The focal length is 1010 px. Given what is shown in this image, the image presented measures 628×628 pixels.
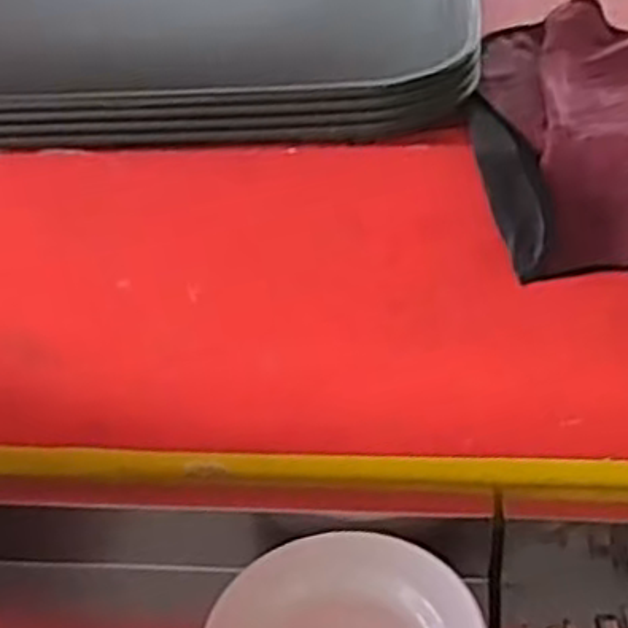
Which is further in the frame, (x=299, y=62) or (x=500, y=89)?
(x=299, y=62)

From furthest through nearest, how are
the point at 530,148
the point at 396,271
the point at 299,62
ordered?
the point at 299,62 > the point at 396,271 > the point at 530,148

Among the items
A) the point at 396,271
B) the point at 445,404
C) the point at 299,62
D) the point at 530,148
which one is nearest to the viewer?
the point at 530,148

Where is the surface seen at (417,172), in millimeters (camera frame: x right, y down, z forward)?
(68, -91, 689)

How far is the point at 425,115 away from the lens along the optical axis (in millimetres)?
678

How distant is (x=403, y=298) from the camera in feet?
2.511

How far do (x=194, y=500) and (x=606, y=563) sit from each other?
1.275 ft

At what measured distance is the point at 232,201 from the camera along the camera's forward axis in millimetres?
730

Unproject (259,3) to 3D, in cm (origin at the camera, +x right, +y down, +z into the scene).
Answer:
(-4.6, -26.0, 91.2)

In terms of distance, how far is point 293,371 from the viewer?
852 millimetres

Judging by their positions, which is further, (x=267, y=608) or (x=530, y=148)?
(x=267, y=608)

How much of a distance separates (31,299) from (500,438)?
0.406m

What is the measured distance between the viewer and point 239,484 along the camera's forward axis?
3.070 feet

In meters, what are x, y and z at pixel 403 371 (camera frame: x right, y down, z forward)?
(0.073, 0.047, 0.828)

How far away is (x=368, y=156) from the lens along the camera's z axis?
0.690m

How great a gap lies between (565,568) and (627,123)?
0.425 metres

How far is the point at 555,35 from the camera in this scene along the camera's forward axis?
2.444 feet

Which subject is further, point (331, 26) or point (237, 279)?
point (331, 26)

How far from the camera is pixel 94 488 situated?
38.09 inches

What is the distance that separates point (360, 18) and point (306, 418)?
34.4cm

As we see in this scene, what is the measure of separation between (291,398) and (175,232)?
0.633ft

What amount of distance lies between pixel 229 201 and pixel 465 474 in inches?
12.71

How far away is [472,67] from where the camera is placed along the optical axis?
68.9 cm
